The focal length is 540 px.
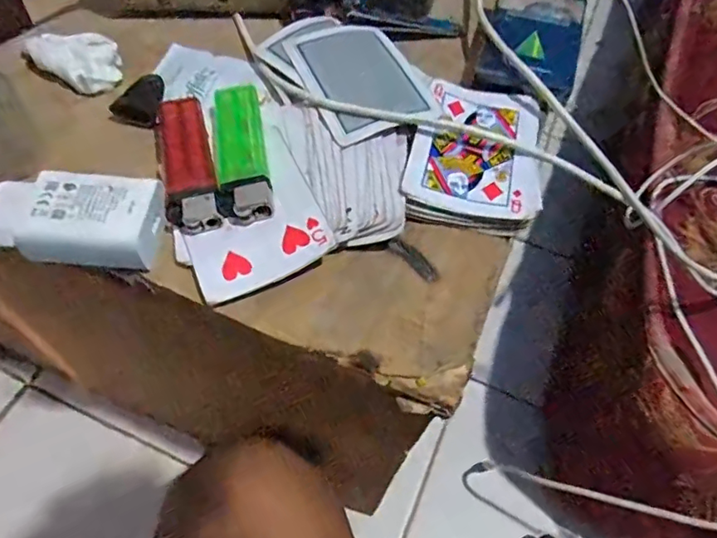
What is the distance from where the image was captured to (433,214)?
25.7 cm

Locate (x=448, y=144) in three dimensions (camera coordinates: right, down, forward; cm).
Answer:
(4.7, -6.4, 27.9)

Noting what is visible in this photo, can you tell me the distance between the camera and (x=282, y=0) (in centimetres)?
32.8

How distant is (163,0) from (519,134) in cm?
22.7

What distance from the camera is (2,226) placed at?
22.8 cm

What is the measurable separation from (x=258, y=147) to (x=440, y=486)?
39.1 centimetres

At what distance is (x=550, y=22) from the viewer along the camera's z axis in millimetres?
317

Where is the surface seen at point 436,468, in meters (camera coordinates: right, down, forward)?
(0.077, 0.195, 0.528)

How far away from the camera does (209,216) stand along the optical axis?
243mm

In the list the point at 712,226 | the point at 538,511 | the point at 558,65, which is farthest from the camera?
the point at 538,511

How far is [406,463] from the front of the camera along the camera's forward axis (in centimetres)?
52.5

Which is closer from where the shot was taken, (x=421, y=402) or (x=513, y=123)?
(x=421, y=402)

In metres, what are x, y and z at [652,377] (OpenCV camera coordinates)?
(0.203, 0.075, 0.373)

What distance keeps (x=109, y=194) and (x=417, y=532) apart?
0.414 meters

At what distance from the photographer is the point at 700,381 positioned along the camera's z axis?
14.08 inches

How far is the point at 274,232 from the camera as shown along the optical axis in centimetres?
24.6

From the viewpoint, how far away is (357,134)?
0.905 ft

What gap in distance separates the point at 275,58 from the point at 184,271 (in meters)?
0.137

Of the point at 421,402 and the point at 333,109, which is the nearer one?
the point at 421,402

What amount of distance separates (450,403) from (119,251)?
0.150 m

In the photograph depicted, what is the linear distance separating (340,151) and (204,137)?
0.068 meters

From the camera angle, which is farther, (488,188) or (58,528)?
(58,528)

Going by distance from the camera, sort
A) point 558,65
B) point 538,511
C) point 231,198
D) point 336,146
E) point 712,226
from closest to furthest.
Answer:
1. point 231,198
2. point 336,146
3. point 558,65
4. point 712,226
5. point 538,511
